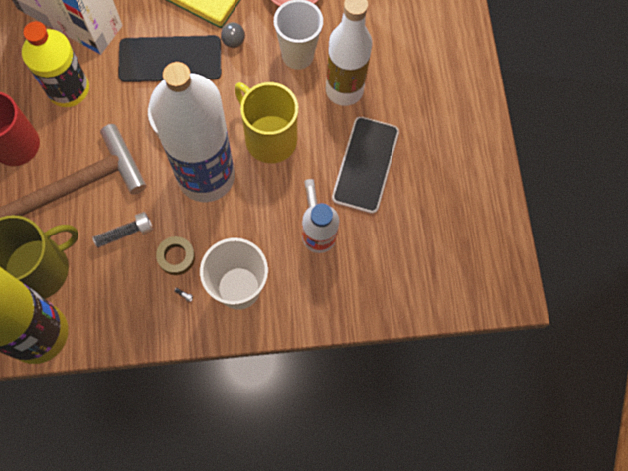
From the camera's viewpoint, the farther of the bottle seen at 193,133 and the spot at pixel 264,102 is the spot at pixel 264,102.
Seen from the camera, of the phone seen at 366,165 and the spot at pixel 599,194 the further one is the spot at pixel 599,194.
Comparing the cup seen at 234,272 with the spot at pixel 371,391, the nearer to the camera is the cup seen at 234,272.
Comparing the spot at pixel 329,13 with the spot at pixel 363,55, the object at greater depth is the spot at pixel 329,13.
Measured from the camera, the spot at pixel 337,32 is 107.0 cm away.
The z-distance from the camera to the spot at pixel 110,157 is 115.7 cm.
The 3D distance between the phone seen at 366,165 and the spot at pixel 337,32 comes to 21.1 cm.
